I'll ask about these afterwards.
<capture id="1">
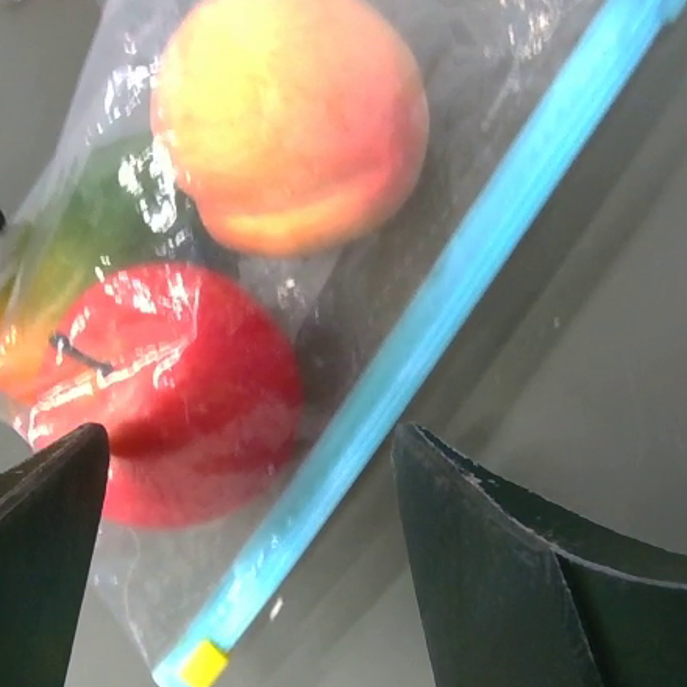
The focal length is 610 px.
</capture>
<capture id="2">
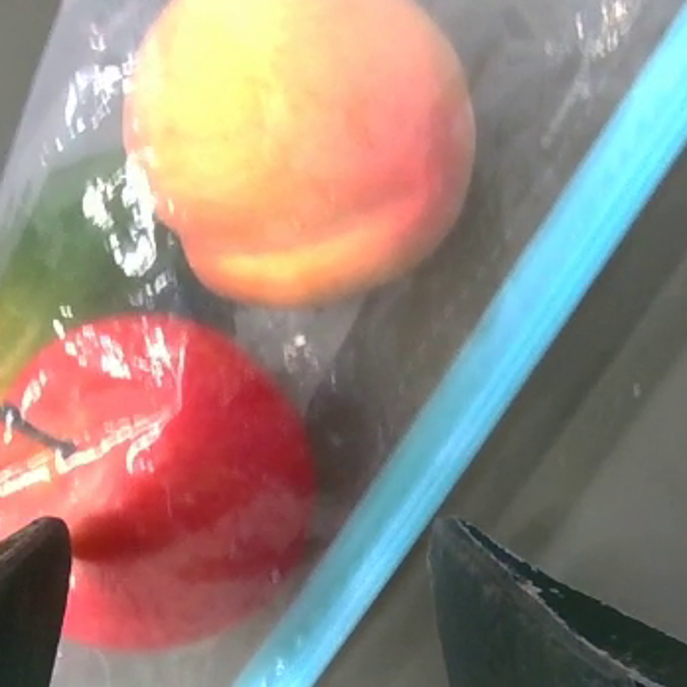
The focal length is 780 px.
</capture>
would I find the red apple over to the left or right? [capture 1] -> left
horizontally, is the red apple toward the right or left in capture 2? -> left
